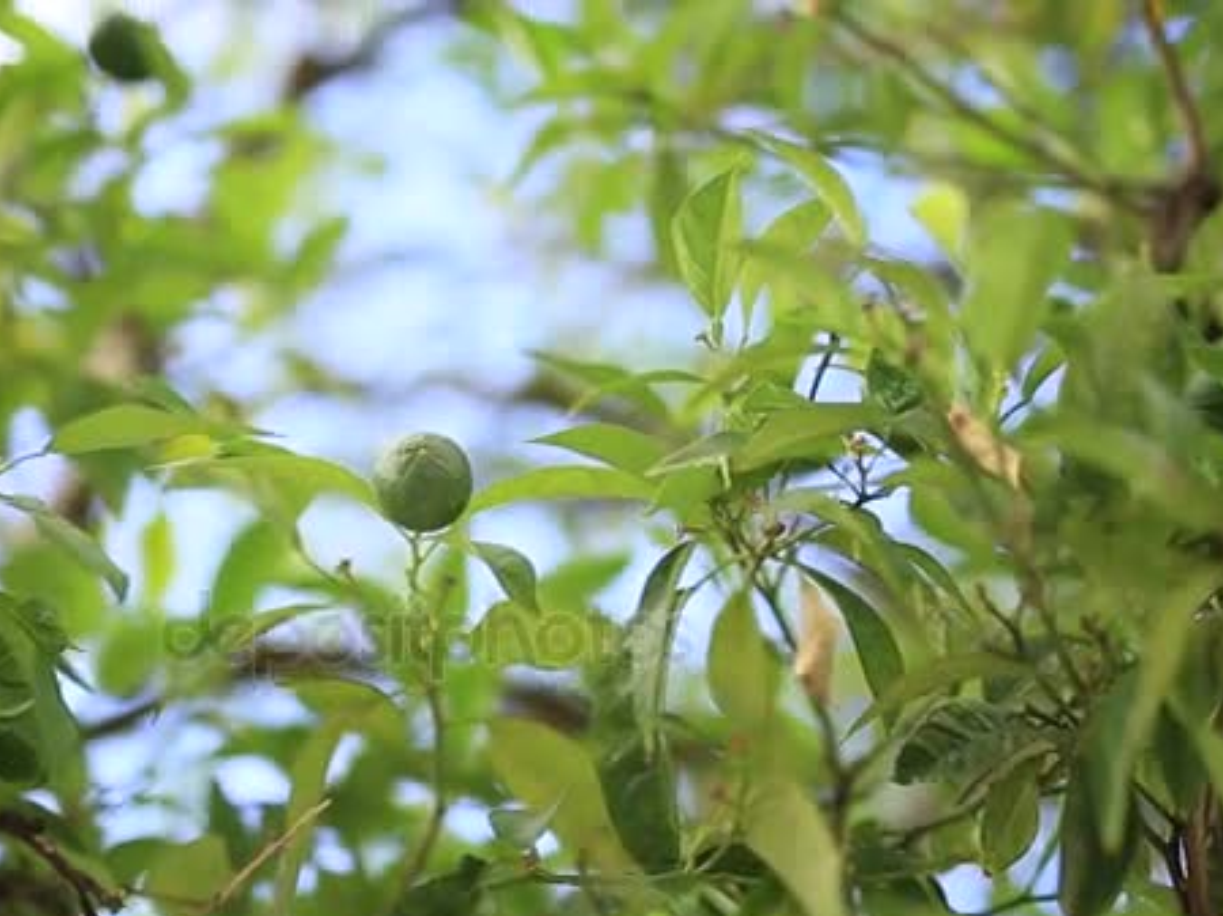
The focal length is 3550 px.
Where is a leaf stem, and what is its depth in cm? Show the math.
Pixel: (436, 724)
Opposite edges: (395, 909), (430, 544)
Apparent size = √((430 − 395)² + (909 − 544)²) = 367 px
Real size ≈ 13.9 cm
Distance from the camera = focal length × real size / apparent size = 3550 × 13.9 / 367 = 134.5 cm
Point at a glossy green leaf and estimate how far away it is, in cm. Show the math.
Pixel: (656, 637)
Opposite edges: (648, 754), (672, 547)
Apparent size = √((672 − 648)² + (754 − 547)²) = 208 px
Real size ≈ 7.6 cm
Distance from the camera = focal length × real size / apparent size = 3550 × 7.6 / 208 = 129.7 cm
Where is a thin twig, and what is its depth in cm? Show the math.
Pixel: (822, 716)
Opposite edges: (756, 566), (843, 846)
Apparent size = √((843 − 756)² + (846 − 566)²) = 293 px
Real size ≈ 9.7 cm
Distance from the camera = focal length × real size / apparent size = 3550 × 9.7 / 293 = 117.5 cm
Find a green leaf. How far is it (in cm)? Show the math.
Pixel: (1153, 686)
Opposite edges: (1102, 835), (1197, 572)
Apparent size = √((1197 − 1102)² + (835 − 572)²) = 280 px
Real size ≈ 8.9 cm
Distance from the camera = focal length × real size / apparent size = 3550 × 8.9 / 280 = 112.8 cm
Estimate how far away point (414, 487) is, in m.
1.37
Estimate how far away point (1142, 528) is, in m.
1.23
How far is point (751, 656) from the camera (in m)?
1.25
